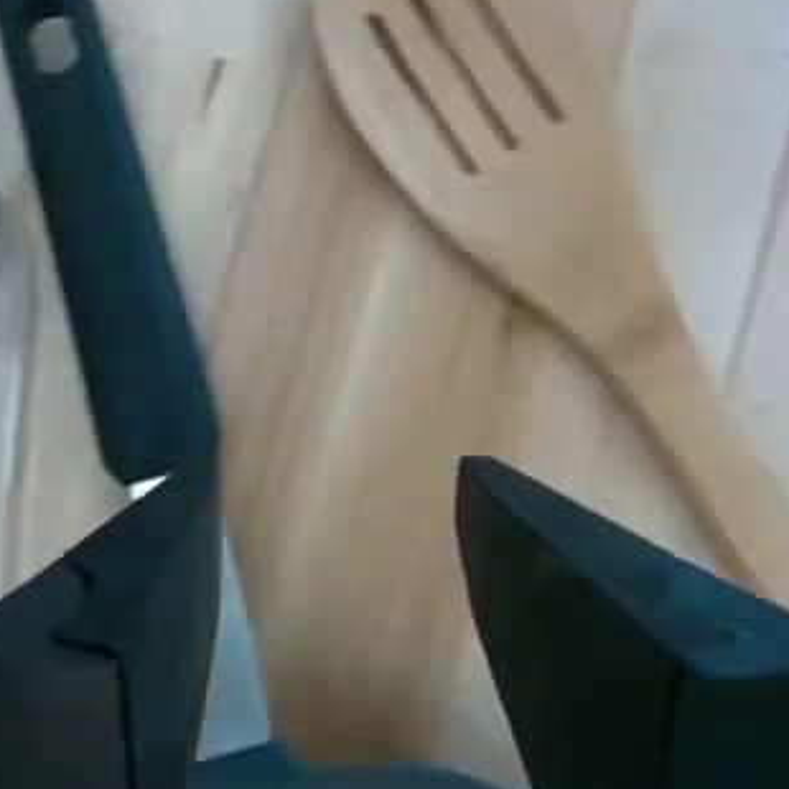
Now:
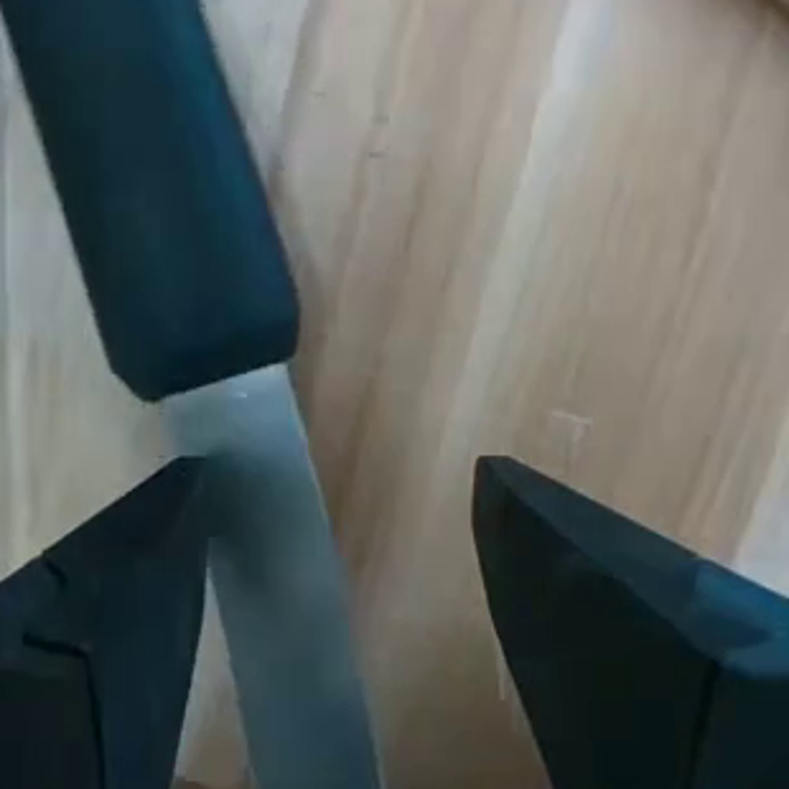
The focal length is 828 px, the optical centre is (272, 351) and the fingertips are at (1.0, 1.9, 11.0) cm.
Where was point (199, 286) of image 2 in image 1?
[159, 408]
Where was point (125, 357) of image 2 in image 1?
[113, 451]
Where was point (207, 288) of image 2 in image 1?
[163, 410]
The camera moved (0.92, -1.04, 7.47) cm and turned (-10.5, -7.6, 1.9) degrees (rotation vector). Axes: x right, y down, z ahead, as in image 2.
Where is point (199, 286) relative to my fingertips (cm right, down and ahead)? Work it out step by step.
In image 1: (159, 408)
Lens distortion: small
Without the rotation = (159, 408) rotated by (10.5, 7.6, -1.9) degrees = (269, 258)
Disparity in x = 269 - 199 = 70 px
Pixels from centre = 269 - 272 = -3 px
Depth = (focal length · move right - pixels from centre · move ahead) / disparity = (828 · 0.92 - (-3) · 7.47) / 70 = (761.76 - (-22.41)) / 70 = 784.17 / 70 = 11.2 cm
Right of the camera = (x - centre x) · depth / focal length = (199 - 272) · 11.2 / 828 = -1.0 cm
Down from the camera = (y - centre y) · depth / focal length = (286 - 351) · 11.2 / 828 = -0.9 cm
From the fingertips = (right, down, depth) - fingertips = (-1.0, -0.9, 11.2) - (1.0, 1.9, 11.0) = (-2.0, -2.8, 0.2) cm
Between the fingers? no
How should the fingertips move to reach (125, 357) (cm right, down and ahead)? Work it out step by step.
In image 1: (113, 451)
Lens distortion: small
Without the rotation = (113, 451) rotated by (10.5, 7.6, -1.9) degrees = (226, 301)
Disparity in x = 226 - 125 = 101 px
Pixels from centre = 226 - 272 = -46 px
Depth = (focal length · move right - pixels from centre · move ahead) / disparity = (828 · 0.92 - (-46) · 7.47) / 101 = (761.76 - (-343.62)) / 101 = 1105.38 / 101 = 10.9 cm
Right of the camera = (x - centre x) · depth / focal length = (125 - 272) · 10.9 / 828 = -1.9 cm
Down from the camera = (y - centre y) · depth / focal length = (357 - 351) · 10.9 / 828 = 0.1 cm
From the fingertips = (right, down, depth) - fingertips = (-1.9, 0.1, 10.9) - (1.0, 1.9, 11.0) = (-2.9, -1.8, -0.1) cm
Between the fingers? maybe
